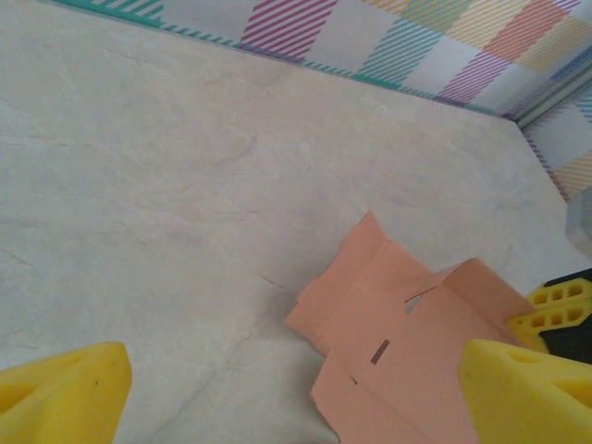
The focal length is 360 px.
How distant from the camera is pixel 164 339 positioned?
218mm

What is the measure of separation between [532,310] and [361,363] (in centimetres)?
12.7

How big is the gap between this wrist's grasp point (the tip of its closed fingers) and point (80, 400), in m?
0.048

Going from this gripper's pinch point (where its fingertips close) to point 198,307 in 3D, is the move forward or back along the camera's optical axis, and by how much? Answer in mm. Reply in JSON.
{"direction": "forward", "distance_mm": 144}

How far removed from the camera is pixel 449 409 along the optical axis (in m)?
0.271

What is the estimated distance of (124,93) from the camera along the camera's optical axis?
0.290 metres

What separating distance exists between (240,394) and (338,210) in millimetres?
183

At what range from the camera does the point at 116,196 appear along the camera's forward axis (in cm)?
24.6

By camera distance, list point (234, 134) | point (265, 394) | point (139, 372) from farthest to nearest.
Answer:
point (234, 134) → point (265, 394) → point (139, 372)

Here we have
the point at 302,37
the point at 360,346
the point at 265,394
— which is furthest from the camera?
the point at 302,37

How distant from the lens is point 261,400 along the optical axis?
0.743 ft

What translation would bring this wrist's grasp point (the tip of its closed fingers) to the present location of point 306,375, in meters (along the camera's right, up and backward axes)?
(0.010, -0.069, -0.156)

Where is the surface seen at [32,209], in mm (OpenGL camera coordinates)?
(-156, 8, -218)

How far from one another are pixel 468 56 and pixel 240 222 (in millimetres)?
462

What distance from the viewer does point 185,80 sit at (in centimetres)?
32.9

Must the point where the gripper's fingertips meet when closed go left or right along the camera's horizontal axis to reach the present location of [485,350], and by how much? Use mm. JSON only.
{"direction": "right", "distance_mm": 44}

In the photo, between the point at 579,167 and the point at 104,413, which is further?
the point at 579,167

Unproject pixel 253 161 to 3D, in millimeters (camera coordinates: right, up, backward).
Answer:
(-32, 54, -321)

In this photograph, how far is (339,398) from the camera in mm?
245

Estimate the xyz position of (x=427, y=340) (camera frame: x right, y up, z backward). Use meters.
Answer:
(0.108, -0.093, -0.285)

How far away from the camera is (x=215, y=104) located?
332 millimetres

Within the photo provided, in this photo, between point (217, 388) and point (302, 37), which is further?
point (302, 37)

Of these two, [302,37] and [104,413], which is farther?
[302,37]

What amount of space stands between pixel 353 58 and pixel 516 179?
31.8 centimetres

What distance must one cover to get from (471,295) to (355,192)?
5.66 inches

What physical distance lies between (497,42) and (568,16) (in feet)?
0.339

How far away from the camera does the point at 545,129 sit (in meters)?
0.694
